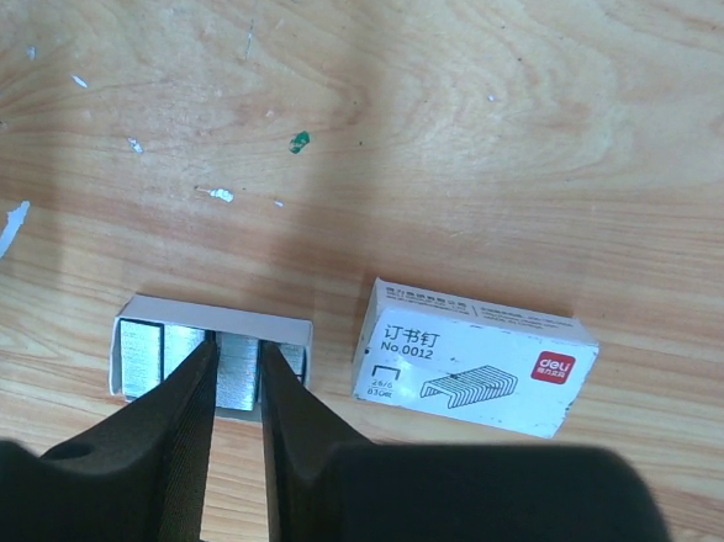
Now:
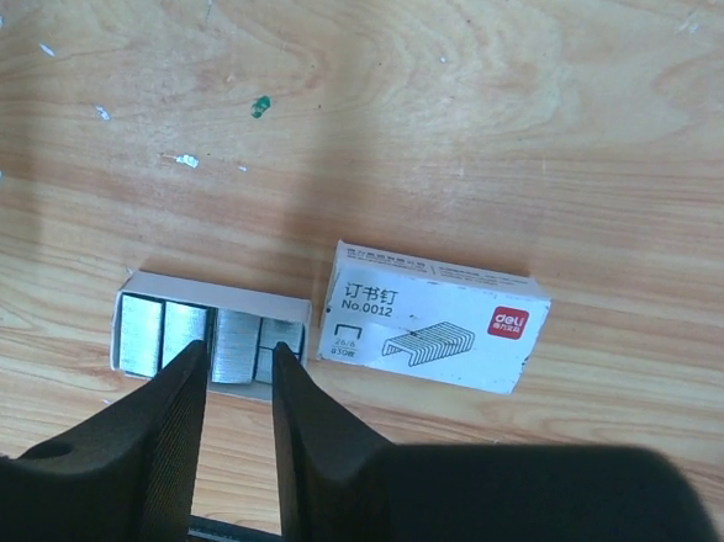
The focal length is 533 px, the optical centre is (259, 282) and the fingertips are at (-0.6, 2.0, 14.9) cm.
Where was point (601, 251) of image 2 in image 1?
[649, 293]
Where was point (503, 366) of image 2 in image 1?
[546, 410]
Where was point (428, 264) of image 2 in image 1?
[469, 304]
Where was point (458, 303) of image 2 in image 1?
[501, 347]
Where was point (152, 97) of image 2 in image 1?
[187, 131]
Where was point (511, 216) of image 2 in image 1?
[556, 256]
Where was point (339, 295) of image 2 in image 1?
[379, 336]
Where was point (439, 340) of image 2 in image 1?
[480, 383]
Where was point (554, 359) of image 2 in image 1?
[597, 399]
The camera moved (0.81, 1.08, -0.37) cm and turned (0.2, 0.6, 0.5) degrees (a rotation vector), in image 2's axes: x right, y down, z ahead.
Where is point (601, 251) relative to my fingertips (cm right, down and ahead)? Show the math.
In image 1: (649, 293)
Lens distortion: small
With the camera's turn undone = (649, 293) rotated by (-0.2, -0.6, -0.5) degrees = (641, 291)
Disparity in x = 641 - 601 = 40 px
Pixels from centre = 641 - 259 = 382 px
Depth = (focal length · move right - pixels from centre · move ahead) / disparity = (533 · 0.81 - 382 · (-0.37)) / 40 = (431.73 - (-141.34)) / 40 = 573.07 / 40 = 14.3 cm
Right of the camera = (x - centre x) · depth / focal length = (601 - 259) · 14.3 / 533 = 9.2 cm
Down from the camera = (y - centre y) · depth / focal length = (251 - 282) · 14.3 / 533 = -0.8 cm
From the fingertips = (right, down, depth) - fingertips = (9.2, -0.8, 14.3) - (-0.6, 2.0, 14.9) = (9.8, -2.8, -0.6) cm
Would the fingertips close on that exact spot? no
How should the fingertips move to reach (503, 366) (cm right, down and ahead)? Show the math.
In image 1: (546, 410)
Lens distortion: small
With the camera's turn undone = (546, 410) rotated by (-0.2, -0.6, -0.5) degrees = (540, 409)
Disparity in y = 409 - 366 = 43 px
Pixels from centre = 409 - 282 = 127 px
Depth = (focal length · move down - pixels from centre · move ahead) / disparity = (533 · 1.08 - 127 · (-0.37)) / 43 = (575.64 - (-46.99)) / 43 = 622.63 / 43 = 14.5 cm
Right of the camera = (x - centre x) · depth / focal length = (503 - 259) · 14.5 / 533 = 6.6 cm
Down from the camera = (y - centre y) · depth / focal length = (366 - 282) · 14.5 / 533 = 2.3 cm
From the fingertips = (right, down, depth) - fingertips = (6.6, 2.3, 14.5) - (-0.6, 2.0, 14.9) = (7.2, 0.3, -0.4) cm
Would the fingertips close on that exact spot? no
